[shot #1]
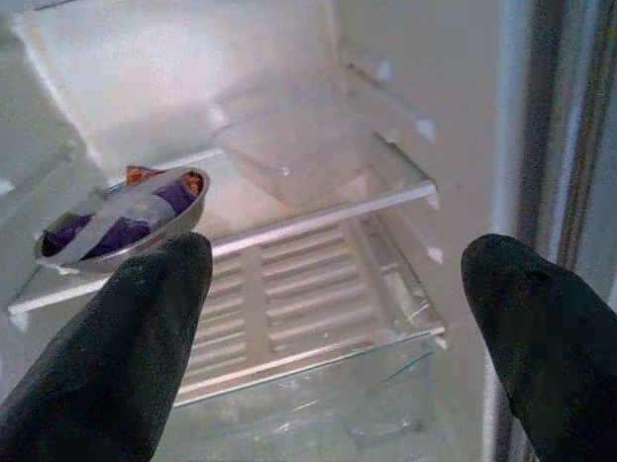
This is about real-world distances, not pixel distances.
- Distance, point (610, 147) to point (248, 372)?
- 372 mm.
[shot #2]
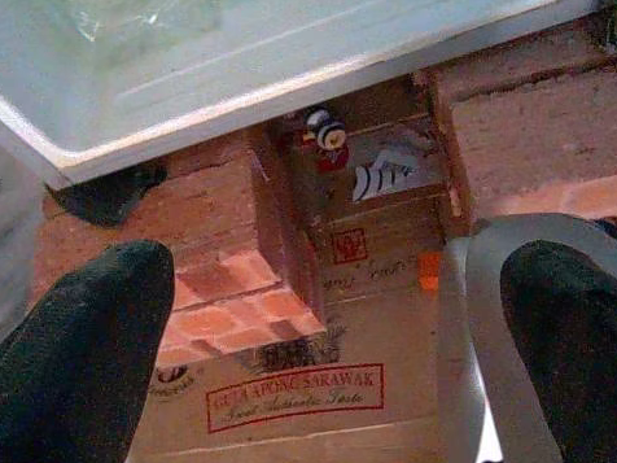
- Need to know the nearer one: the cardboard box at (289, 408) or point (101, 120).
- Point (101, 120).
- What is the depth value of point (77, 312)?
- 69 mm.
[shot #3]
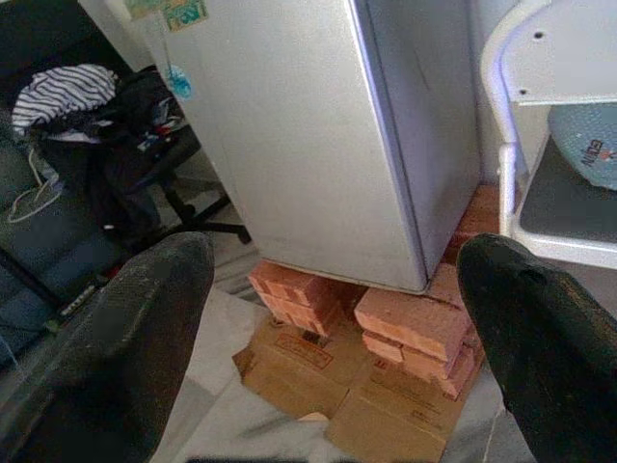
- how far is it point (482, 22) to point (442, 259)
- 507 mm.
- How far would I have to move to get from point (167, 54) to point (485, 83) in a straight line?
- 552 mm.
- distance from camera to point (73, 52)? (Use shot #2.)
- 409 mm.
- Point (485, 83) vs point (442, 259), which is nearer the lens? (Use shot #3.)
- Point (485, 83).
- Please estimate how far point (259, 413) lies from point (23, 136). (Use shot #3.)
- 1085 mm.
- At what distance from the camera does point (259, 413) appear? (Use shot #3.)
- 968 mm.
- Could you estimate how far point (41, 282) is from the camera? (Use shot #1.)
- 353 mm.
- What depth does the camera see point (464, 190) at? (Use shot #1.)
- 268 mm.
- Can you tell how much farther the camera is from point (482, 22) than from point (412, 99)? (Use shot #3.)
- 166 mm.
